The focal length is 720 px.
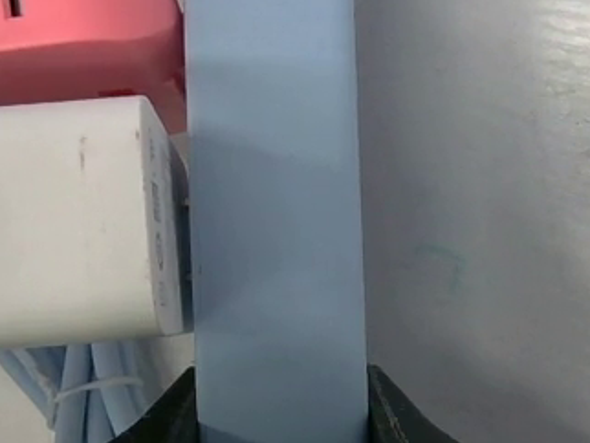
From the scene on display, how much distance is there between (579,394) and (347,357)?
0.055 meters

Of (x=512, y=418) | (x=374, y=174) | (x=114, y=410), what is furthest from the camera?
(x=114, y=410)

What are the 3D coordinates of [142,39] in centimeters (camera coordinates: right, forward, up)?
(-2.2, 10.4, 2.5)

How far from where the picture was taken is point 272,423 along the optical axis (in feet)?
0.353

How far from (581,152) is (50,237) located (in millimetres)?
96

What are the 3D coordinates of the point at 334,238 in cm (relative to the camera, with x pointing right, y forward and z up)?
(0.6, 10.9, -0.3)

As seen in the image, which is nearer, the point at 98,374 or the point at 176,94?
the point at 176,94

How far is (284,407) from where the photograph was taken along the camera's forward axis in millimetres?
108

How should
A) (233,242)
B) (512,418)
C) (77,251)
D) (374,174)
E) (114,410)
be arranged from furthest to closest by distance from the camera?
(114,410) → (374,174) → (512,418) → (233,242) → (77,251)

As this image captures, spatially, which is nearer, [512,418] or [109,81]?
[109,81]

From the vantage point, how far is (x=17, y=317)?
0.089 m

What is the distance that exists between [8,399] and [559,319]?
8.29 inches

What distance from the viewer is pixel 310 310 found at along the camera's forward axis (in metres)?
0.109

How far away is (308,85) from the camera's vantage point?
11.0 cm

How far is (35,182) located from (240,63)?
0.037 m

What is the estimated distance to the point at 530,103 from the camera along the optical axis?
0.141 m

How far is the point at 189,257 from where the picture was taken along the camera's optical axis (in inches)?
4.37

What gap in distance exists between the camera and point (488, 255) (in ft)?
0.480

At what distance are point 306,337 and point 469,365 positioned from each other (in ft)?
0.179

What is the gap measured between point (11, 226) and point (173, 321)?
0.95 inches

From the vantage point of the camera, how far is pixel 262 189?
0.359ft

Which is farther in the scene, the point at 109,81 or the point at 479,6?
the point at 479,6

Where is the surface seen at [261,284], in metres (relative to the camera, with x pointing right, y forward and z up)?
(-0.005, 0.109, -0.010)
